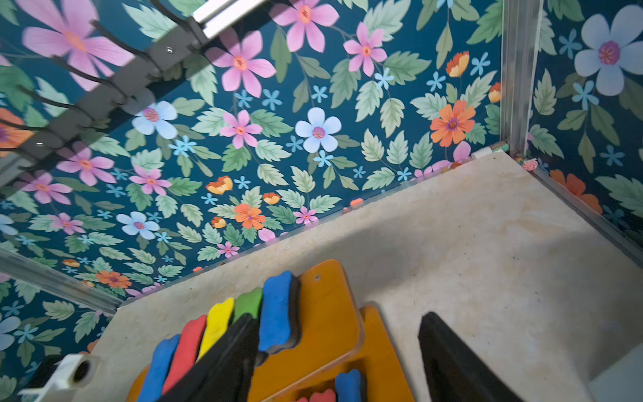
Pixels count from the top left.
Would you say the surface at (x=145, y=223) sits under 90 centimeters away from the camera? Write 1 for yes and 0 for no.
1
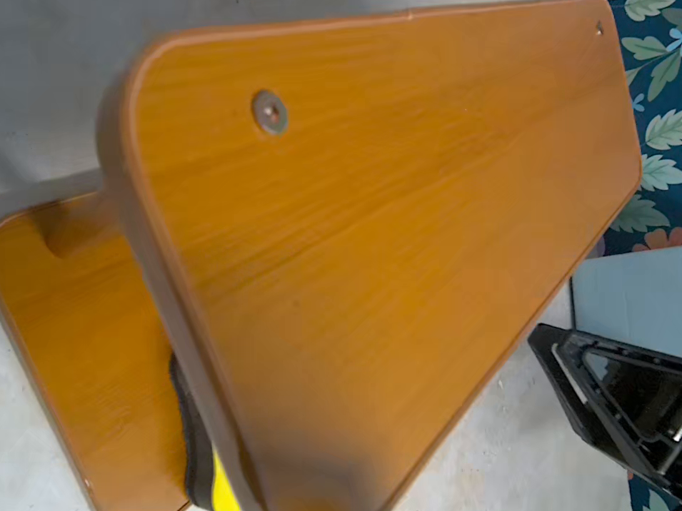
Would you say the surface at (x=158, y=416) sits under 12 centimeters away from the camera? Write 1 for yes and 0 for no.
0
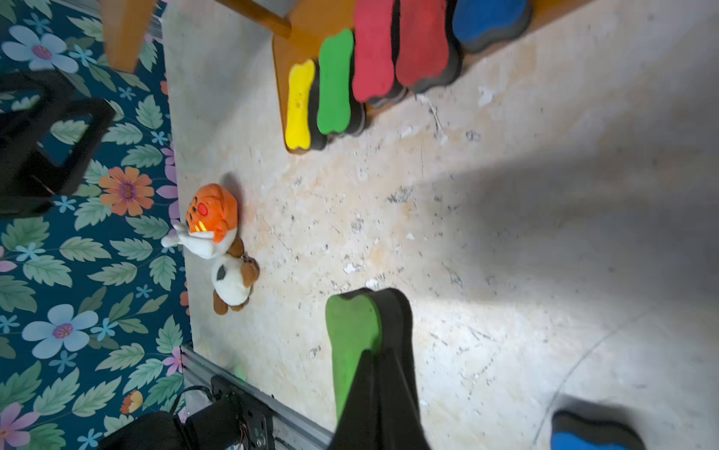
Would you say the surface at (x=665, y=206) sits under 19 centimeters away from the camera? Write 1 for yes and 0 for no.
1
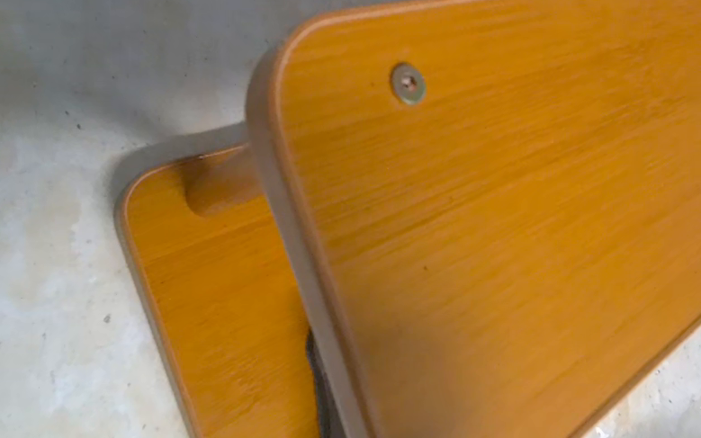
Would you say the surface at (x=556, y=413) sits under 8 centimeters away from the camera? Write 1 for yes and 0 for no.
0
